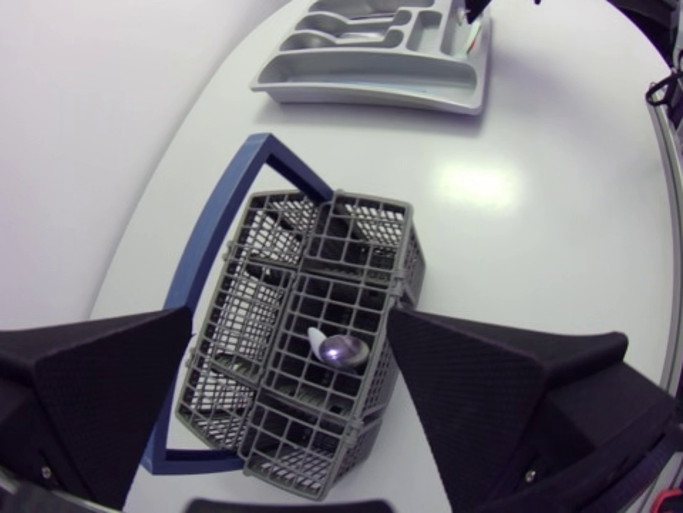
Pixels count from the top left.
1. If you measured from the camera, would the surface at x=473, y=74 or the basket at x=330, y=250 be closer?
The basket at x=330, y=250.
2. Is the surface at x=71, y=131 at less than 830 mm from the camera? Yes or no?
Yes.
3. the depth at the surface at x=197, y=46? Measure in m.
0.591 m.
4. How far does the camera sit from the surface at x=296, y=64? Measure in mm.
479 mm.
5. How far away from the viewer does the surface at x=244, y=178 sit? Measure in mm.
159 mm.
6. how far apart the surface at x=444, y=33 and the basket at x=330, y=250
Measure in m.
0.389 m.
